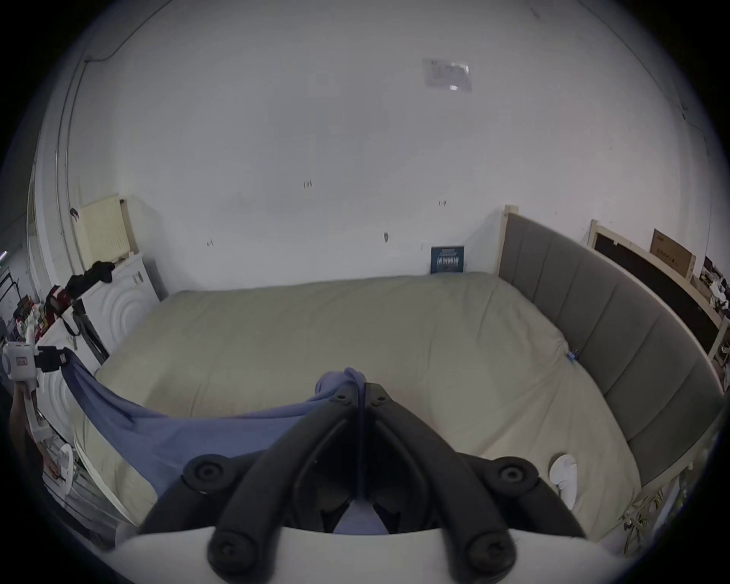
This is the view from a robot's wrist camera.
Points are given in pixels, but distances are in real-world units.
| distance from pixel 526,304 to pixel 390,259 | 647 millimeters |
| measured depth of pixel 378,446 | 74 millimeters |
| pixel 390,259 z distance from camera | 1043 millimeters |
| depth offset pixel 404,194 relative to pixel 526,304 | 220 millimeters |
| range to pixel 319,232 | 980 millimeters |
| nearest pick (pixel 348,268, pixel 432,410) | Pixel 432,410 |
